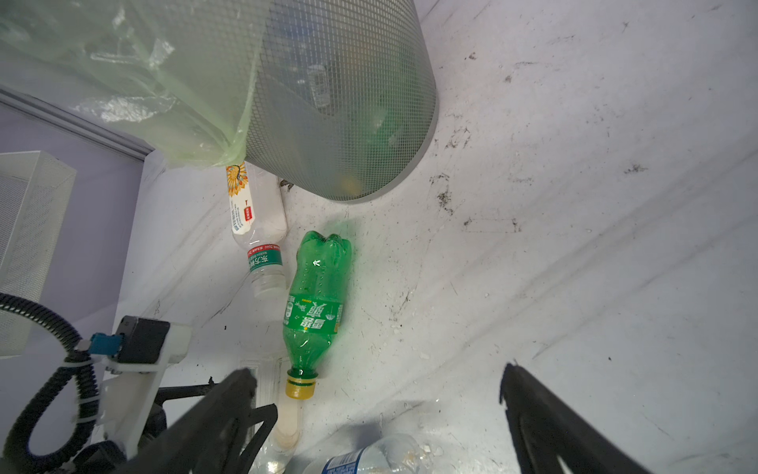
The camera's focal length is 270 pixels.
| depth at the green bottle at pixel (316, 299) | 27.5 cm |
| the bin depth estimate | 20.6 cm |
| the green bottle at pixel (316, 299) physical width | 5.8 cm |
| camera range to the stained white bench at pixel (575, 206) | 23.4 cm |
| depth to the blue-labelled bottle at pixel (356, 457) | 23.0 cm |
